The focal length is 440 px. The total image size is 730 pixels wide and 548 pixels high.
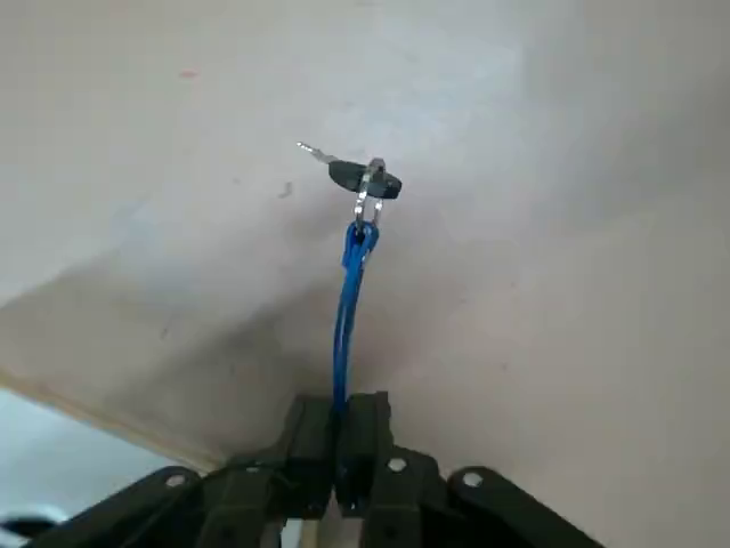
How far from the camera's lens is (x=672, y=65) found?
301mm

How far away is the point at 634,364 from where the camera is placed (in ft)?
1.155

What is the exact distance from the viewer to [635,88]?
0.305 metres

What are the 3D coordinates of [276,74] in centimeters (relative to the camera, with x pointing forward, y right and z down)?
(30.3, -6.3, -14.1)

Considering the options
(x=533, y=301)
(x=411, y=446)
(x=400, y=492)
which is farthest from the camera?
(x=411, y=446)

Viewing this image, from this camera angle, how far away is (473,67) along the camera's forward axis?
30.2cm

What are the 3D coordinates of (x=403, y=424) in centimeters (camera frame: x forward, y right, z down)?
(36.4, 2.9, 12.0)

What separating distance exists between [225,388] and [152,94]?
0.227 m

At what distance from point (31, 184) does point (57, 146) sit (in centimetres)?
3.6

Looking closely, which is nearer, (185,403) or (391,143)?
(391,143)

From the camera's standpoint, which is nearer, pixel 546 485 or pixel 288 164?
pixel 288 164

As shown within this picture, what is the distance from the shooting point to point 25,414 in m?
0.340

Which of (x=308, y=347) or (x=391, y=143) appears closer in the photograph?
(x=391, y=143)

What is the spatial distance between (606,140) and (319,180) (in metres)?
0.207

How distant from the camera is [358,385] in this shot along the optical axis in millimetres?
356

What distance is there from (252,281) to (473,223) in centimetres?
17.2

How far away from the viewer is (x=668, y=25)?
29.5 cm

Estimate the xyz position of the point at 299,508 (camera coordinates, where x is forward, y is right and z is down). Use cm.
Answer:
(11.1, -1.8, 5.8)

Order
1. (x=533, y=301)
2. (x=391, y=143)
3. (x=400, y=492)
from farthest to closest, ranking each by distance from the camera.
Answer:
(x=533, y=301) → (x=391, y=143) → (x=400, y=492)

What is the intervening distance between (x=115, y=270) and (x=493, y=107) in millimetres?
304

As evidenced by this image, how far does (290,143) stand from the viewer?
314 millimetres

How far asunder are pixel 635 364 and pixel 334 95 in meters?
0.313

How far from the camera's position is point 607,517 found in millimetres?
385
